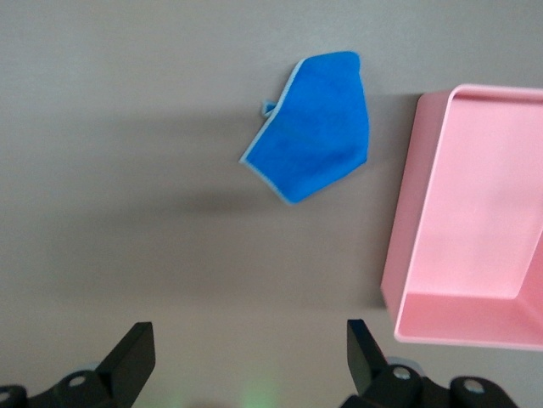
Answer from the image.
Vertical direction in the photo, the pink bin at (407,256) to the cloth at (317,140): up.
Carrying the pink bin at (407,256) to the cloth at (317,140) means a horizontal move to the left in the frame.
